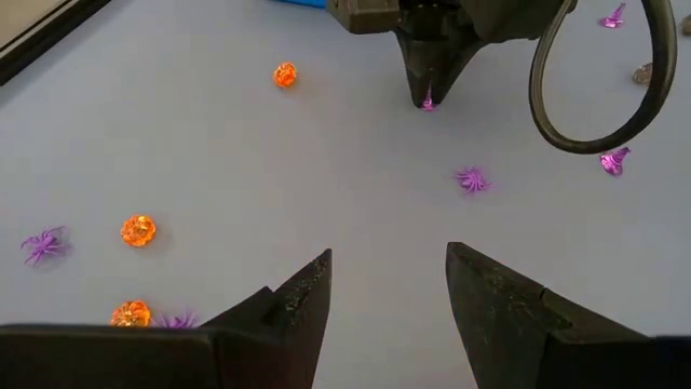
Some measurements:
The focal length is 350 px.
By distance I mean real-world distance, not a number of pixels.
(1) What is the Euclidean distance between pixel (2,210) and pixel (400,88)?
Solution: 13.8 in
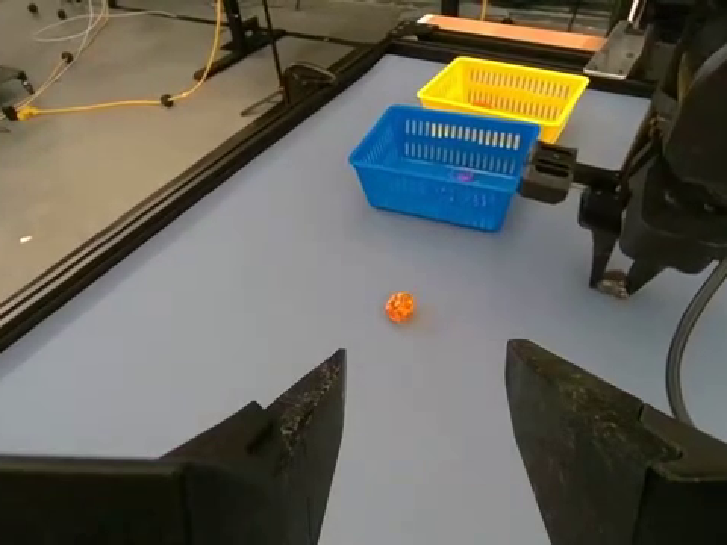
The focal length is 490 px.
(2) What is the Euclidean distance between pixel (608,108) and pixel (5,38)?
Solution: 166.7 in
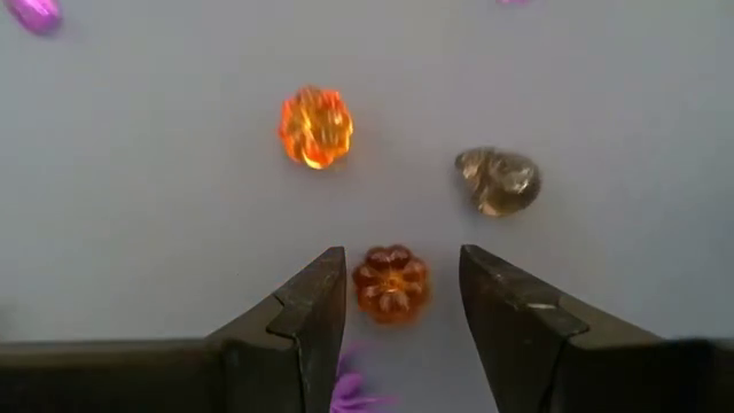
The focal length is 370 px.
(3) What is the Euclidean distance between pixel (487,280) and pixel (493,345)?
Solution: 0.6 in
